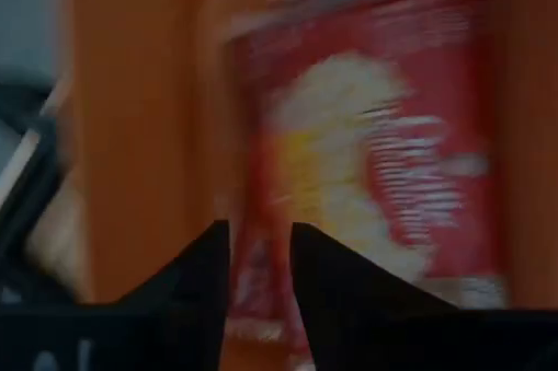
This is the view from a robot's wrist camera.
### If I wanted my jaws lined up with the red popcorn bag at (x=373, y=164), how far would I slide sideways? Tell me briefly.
0.05 m right, roughly.

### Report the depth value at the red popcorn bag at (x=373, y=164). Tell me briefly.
It's about 0.16 m away.

